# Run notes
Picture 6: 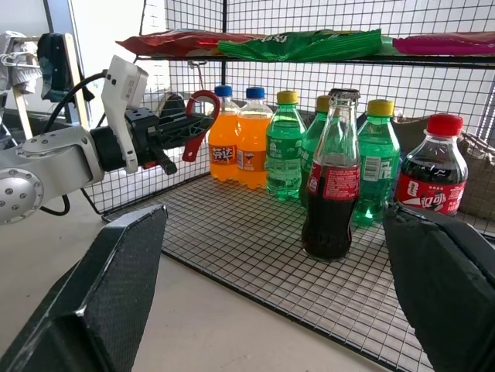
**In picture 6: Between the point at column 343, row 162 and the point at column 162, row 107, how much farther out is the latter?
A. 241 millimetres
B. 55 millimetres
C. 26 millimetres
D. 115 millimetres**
B. 55 millimetres

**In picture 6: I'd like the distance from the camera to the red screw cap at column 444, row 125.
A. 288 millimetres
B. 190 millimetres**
A. 288 millimetres

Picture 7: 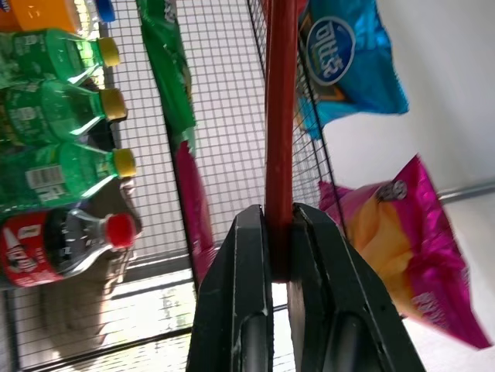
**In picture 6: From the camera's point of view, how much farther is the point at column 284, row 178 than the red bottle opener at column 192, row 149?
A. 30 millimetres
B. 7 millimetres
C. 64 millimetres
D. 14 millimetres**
C. 64 millimetres

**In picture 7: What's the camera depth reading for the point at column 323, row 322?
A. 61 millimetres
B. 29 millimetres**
A. 61 millimetres

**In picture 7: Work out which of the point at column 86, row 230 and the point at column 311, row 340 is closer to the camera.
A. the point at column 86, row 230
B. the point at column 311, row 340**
B. the point at column 311, row 340

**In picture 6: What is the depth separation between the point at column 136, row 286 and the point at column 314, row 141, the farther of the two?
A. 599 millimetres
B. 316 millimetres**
B. 316 millimetres

